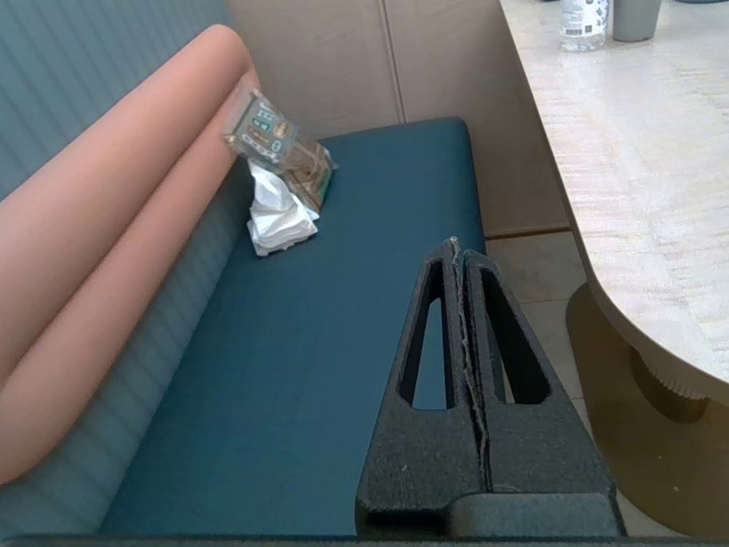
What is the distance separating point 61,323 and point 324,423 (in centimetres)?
36.1

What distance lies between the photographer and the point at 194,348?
0.922m

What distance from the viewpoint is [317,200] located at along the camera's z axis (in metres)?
1.213

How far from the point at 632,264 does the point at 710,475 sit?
839 millimetres

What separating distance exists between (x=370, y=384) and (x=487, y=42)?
1096mm

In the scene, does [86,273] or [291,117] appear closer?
[86,273]

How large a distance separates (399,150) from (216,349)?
29.99 inches

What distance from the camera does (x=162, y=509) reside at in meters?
0.673

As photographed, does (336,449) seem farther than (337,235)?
No

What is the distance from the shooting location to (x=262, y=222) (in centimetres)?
112.9

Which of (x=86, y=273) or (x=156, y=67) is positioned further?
(x=156, y=67)

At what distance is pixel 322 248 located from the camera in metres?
1.081

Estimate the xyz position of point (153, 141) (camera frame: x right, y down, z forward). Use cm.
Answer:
(-34.8, -22.0, 85.4)

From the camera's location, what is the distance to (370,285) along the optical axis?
0.947 metres

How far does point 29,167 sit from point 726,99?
87.3 cm

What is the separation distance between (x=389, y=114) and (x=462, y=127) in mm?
249

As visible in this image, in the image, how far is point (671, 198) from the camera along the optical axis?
0.422m

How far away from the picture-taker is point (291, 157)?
1.182 meters

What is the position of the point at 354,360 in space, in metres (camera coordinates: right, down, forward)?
(-0.014, 0.141, 0.805)

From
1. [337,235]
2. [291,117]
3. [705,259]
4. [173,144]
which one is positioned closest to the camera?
[705,259]

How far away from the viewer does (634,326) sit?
325mm

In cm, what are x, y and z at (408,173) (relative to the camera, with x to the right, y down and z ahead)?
(11.5, -25.6, 125.4)

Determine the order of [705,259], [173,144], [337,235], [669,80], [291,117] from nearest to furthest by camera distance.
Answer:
[705,259] → [669,80] → [173,144] → [337,235] → [291,117]
